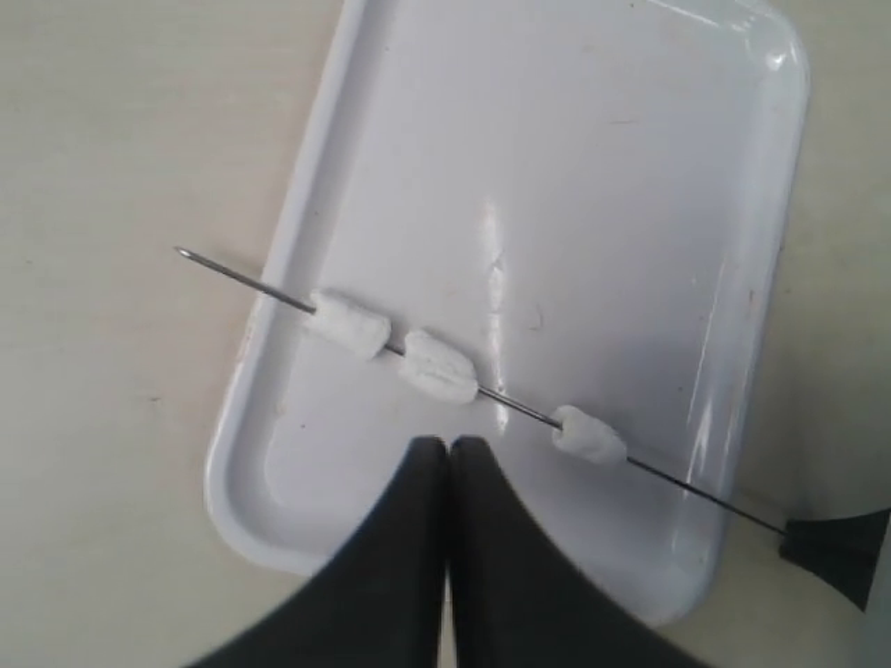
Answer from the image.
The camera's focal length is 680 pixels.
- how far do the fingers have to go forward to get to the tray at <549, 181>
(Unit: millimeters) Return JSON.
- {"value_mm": 171}
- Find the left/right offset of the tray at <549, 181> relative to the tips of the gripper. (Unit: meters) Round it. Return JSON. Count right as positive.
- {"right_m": 0.04}
